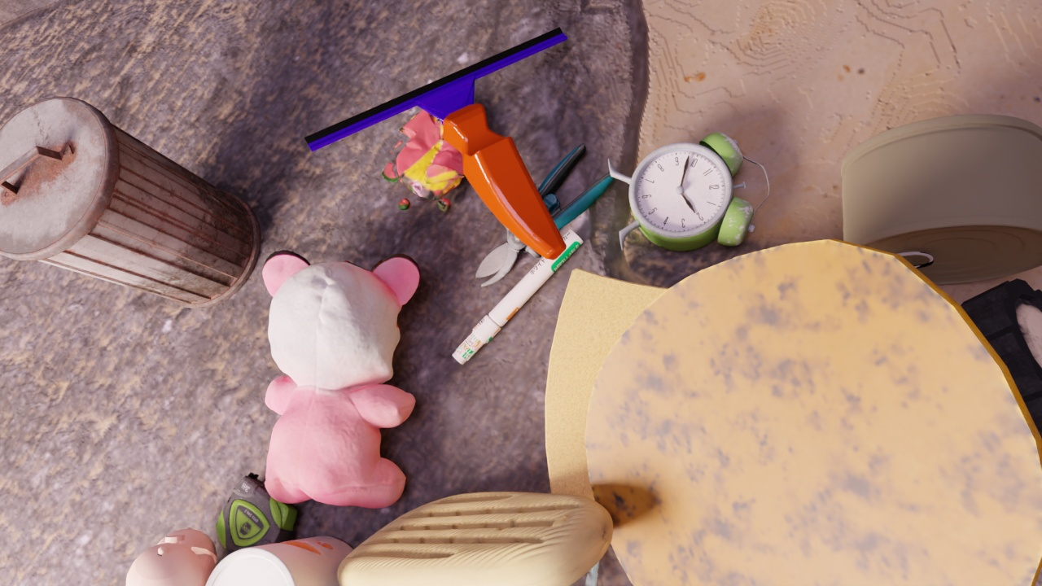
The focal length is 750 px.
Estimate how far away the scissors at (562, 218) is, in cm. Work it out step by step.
Edges: (583, 145), (482, 285)
Physical span across the line of sight: about 14.9 cm
Span in the image = sqrt((583 - 482)^2 + (285 - 145)^2) = 173 px
Depth = focal length * physical span / span in the image = 750 * 14.9 / 173 = 64.6 cm
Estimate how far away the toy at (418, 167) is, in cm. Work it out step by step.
Edges: (400, 131), (463, 167)
Physical span across the line of sight: about 6.4 cm
Span in the image = sqrt((463 - 400)^2 + (167 - 131)^2) = 73 px
Depth = focal length * physical span / span in the image = 750 * 6.4 / 73 = 65.8 cm
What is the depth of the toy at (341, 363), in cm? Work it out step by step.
Edges: (343, 262), (333, 505)
Physical span across the line of sight: about 20.4 cm
Span in the image = sqrt((343 - 333)^2 + (505 - 262)^2) = 243 px
Depth = focal length * physical span / span in the image = 750 * 20.4 / 243 = 63.0 cm
